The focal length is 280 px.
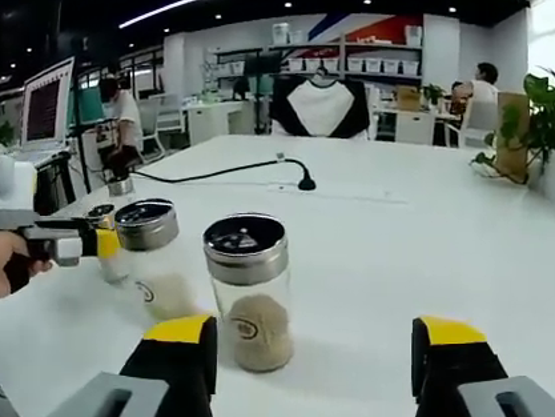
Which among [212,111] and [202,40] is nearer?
[212,111]

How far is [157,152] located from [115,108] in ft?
2.073

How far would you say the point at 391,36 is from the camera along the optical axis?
4071mm

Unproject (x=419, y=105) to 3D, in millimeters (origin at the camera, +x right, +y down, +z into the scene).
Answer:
(1447, -1058, 2483)

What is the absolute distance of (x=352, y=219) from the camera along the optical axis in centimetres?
44.2

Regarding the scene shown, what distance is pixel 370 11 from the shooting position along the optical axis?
407.5 cm

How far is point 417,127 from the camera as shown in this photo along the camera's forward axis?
7.892 feet

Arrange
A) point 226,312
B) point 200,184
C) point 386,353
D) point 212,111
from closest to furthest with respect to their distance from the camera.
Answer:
point 226,312 → point 386,353 → point 200,184 → point 212,111

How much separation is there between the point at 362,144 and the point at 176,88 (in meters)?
5.757

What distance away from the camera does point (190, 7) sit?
14.402 feet

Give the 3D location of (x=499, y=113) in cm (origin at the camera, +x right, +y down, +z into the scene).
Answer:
(66.6, -28.4, 61.8)

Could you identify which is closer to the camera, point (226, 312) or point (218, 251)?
point (218, 251)

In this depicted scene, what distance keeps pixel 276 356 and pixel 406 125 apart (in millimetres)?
2727

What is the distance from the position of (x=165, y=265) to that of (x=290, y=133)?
1140 mm

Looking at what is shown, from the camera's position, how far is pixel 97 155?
75.96 inches

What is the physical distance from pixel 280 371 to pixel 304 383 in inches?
0.89

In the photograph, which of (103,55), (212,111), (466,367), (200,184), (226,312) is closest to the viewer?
(466,367)

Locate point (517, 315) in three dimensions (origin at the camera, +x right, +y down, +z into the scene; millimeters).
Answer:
(250, 122, 202)

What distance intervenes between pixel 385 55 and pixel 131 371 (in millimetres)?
5249

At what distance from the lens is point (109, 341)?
22.1cm

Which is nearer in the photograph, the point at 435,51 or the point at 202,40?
the point at 435,51

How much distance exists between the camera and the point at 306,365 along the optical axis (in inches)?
8.10

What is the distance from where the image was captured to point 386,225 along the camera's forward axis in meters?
0.414
